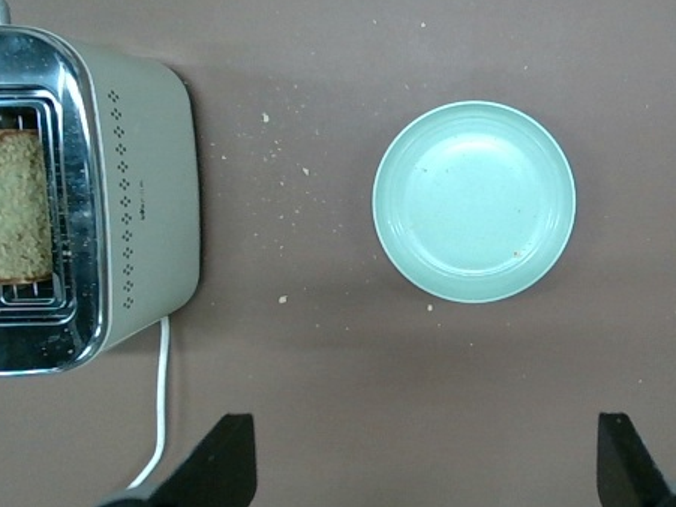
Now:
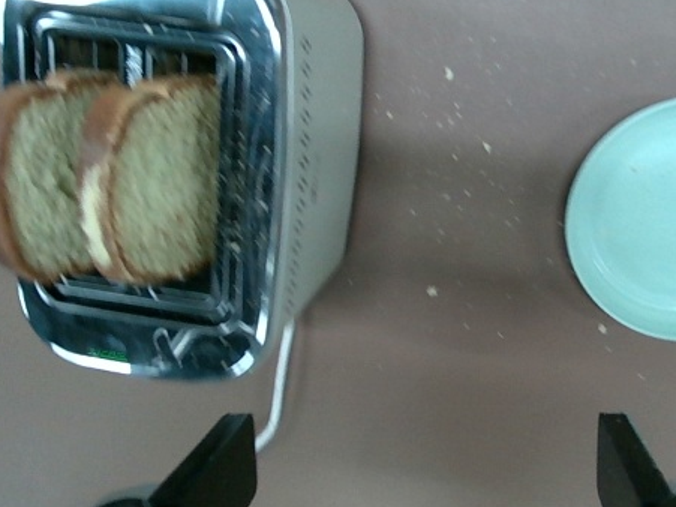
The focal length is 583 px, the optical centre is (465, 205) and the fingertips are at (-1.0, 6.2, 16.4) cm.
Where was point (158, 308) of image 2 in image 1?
[9, 311]
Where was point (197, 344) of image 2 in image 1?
[46, 339]
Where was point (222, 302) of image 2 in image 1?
[64, 302]
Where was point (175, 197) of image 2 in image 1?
[14, 218]
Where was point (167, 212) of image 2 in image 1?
[7, 229]
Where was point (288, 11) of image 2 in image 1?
[89, 70]
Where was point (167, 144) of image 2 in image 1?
[1, 177]
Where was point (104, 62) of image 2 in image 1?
out of view
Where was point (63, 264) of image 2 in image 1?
out of view
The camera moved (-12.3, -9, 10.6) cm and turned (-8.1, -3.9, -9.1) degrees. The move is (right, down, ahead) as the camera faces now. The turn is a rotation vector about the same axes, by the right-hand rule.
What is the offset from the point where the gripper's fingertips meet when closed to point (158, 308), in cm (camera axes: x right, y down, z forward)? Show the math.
Same point in image 1: (9, 311)
Lens distortion: small
Without the rotation = (9, 311) rotated by (8.1, 3.9, 9.1) degrees = (69, 159)
Disparity in y = 159 - 308 = -149 px
Pixels from centre = 159 - 205 = -46 px
Depth = (focal length * move down - pixels from centre * move ahead) / disparity = (583 * (-9) - (-46) * 10.6) / (-149) = (-5247 - (-487.6)) / (-149) = -4759.4 / (-149) = 31.9 cm
Right of the camera: about -17.0 cm
Down from the camera: about 5.7 cm
From the fingertips = (right, down, depth) - fingertips = (-17.0, 5.7, 31.9) - (-1.0, 6.2, 16.4) = (-16.0, -0.5, 15.5) cm
Between the fingers? no
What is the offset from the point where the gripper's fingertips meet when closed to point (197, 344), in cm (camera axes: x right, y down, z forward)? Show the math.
Same point in image 1: (46, 339)
Lens distortion: small
Without the rotation = (46, 339) rotated by (8.1, 3.9, 9.1) degrees = (100, 190)
Disparity in y = 190 - 344 = -154 px
Pixels from centre = 190 - 205 = -15 px
Depth = (focal length * move down - pixels from centre * move ahead) / disparity = (583 * (-9) - (-15) * 10.6) / (-154) = (-5247 - (-159)) / (-154) = -5088 / (-154) = 33.0 cm
Right of the camera: about -15.4 cm
Down from the camera: about 7.9 cm
From the fingertips = (right, down, depth) - fingertips = (-15.4, 7.9, 33.0) - (-1.0, 6.2, 16.4) = (-14.4, 1.7, 16.6) cm
Between the fingers? no
